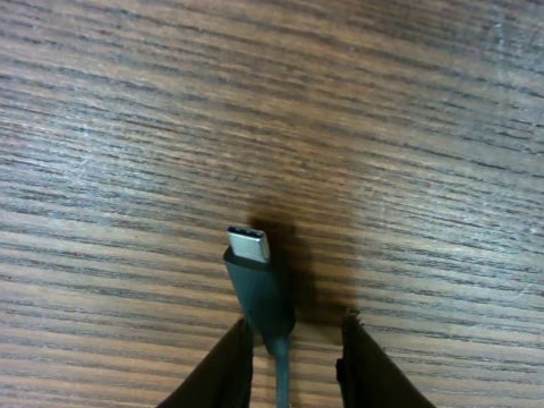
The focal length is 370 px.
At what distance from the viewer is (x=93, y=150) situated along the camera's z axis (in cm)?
6.7

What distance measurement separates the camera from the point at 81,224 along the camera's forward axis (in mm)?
77

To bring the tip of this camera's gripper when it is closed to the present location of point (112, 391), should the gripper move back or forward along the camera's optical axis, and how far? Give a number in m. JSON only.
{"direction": "forward", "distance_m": 0.020}

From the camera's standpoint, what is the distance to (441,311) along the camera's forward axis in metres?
0.086

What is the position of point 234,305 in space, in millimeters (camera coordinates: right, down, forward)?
(-9, 24, 89)

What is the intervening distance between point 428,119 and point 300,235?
0.033m

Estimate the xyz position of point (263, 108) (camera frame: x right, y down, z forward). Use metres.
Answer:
(-0.001, -0.016, 0.060)

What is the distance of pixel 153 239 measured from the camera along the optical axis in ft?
0.257

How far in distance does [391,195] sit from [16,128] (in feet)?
0.221

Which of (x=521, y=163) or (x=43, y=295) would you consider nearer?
(x=521, y=163)

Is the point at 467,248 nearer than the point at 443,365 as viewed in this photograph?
Yes

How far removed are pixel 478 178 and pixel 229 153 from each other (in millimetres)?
46

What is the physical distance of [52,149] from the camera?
0.067 metres

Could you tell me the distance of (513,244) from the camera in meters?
0.073

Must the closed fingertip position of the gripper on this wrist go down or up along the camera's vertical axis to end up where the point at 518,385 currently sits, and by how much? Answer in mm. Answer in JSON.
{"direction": "down", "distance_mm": 20}

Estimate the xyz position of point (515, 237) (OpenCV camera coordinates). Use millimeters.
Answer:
(51, 7, 72)

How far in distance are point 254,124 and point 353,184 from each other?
0.021m

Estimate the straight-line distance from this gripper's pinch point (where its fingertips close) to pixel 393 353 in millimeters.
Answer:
27

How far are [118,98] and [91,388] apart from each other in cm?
9.4

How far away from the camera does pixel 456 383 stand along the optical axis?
10.4 cm

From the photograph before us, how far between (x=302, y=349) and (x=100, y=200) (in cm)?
6.2

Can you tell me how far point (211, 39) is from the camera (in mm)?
55

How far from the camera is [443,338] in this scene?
0.092m

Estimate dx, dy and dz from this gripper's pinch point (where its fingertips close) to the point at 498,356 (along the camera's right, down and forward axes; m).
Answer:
(0.055, 0.007, 0.001)
